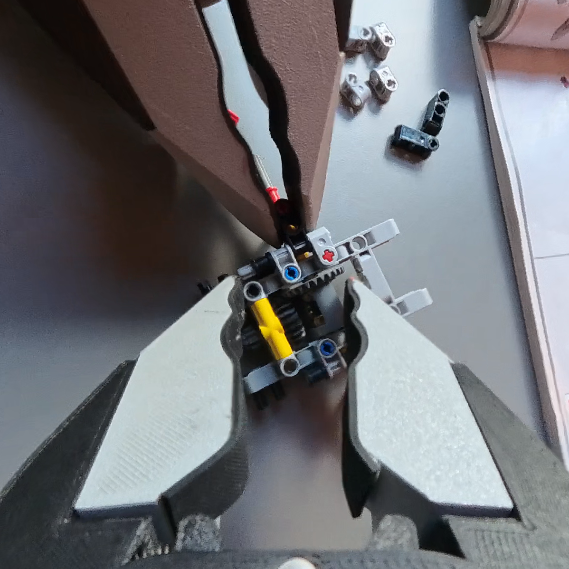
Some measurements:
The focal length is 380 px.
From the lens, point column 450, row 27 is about 22.4 cm away.
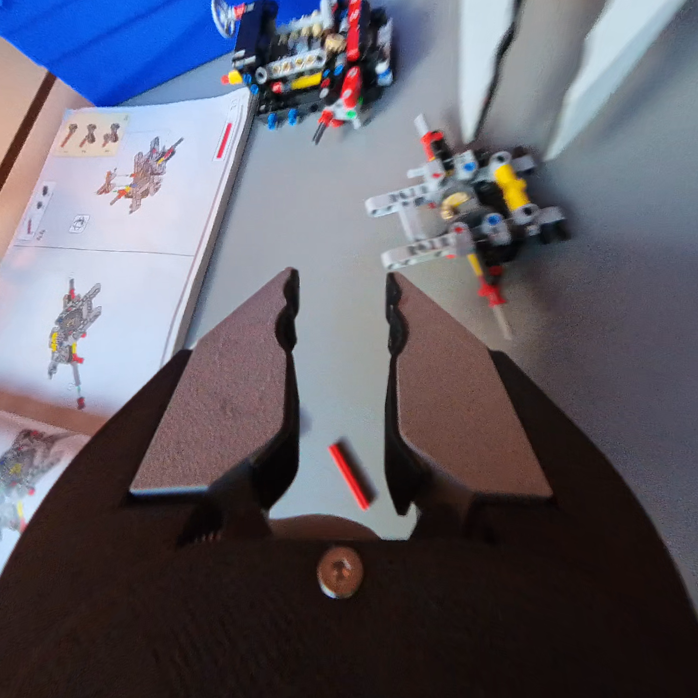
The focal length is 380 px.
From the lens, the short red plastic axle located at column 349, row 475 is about 18.2 cm away.
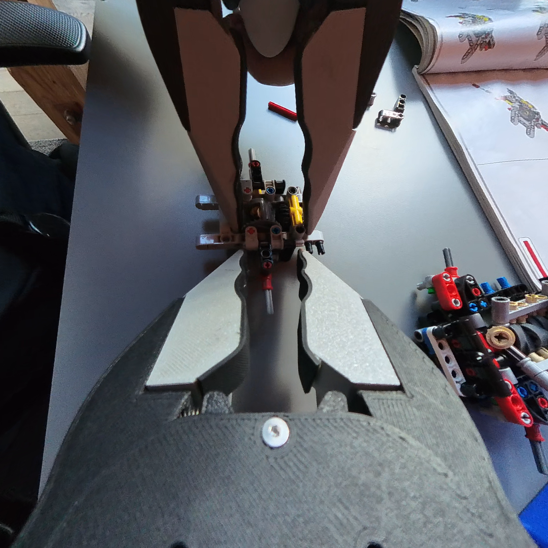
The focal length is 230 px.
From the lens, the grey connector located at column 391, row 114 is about 21.8 cm away.
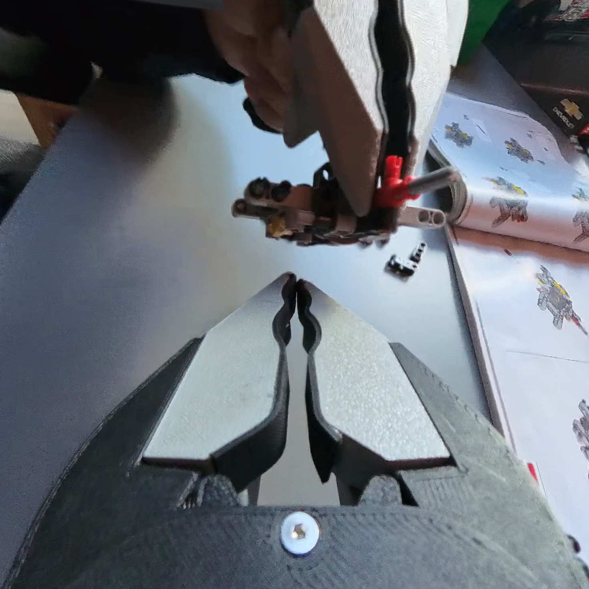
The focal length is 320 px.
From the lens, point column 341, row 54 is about 10.5 cm away.
